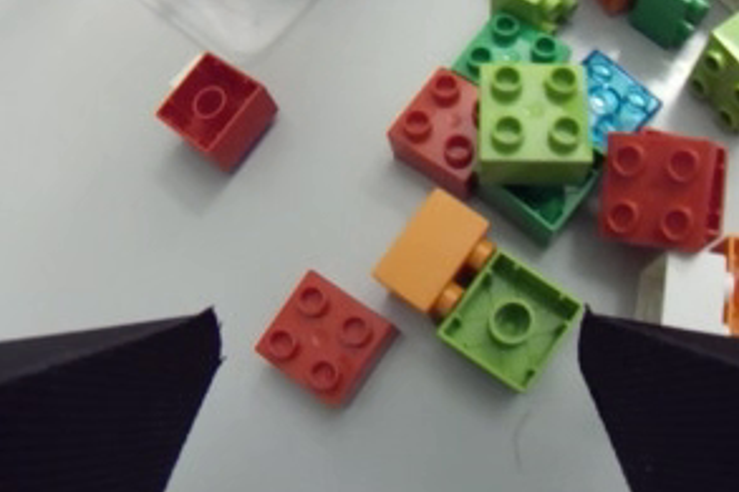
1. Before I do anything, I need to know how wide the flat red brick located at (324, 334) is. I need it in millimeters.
33
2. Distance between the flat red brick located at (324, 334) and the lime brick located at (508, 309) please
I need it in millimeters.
55
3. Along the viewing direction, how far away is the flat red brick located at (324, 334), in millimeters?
166
